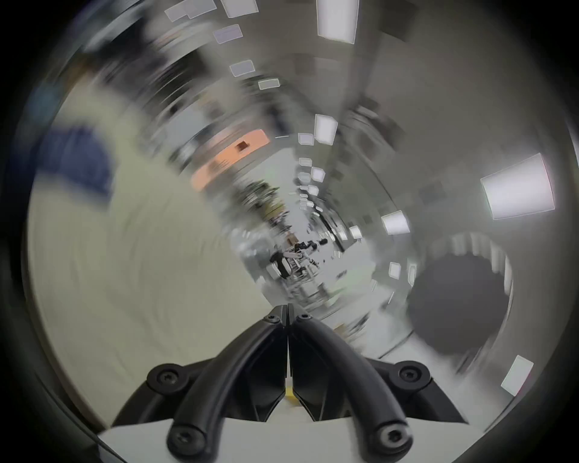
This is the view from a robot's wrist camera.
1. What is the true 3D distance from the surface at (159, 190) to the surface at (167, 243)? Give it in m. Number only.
0.28
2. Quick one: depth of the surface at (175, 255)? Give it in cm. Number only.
53
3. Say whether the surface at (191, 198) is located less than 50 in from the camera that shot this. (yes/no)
yes
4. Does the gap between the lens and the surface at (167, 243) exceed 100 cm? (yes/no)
no
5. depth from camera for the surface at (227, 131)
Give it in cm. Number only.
669
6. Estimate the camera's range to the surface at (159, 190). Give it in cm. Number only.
61
